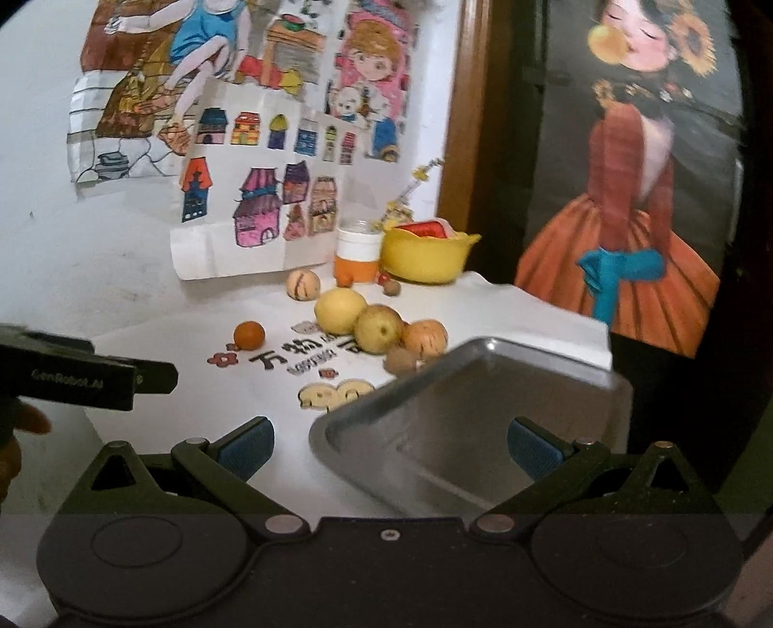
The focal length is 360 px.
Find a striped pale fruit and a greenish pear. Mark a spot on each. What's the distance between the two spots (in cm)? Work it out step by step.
Striped pale fruit: at (303, 284), depth ≈ 51.1 cm
Greenish pear: at (379, 329), depth ≈ 36.7 cm
Gap across the image ≈ 13.3 cm
Depth gap = 51.1 - 36.7 = 14.4 cm
Straight-line distance = √(gap across the image² + depth gap²) = √(13.3² + 14.4²) = 19.6 cm
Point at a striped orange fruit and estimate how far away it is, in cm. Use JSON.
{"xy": [425, 338], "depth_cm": 37.8}
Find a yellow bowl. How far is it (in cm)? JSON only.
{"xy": [425, 259], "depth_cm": 64.9}
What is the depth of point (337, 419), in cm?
25.8
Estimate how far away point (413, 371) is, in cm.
34.3
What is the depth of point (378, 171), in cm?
69.1
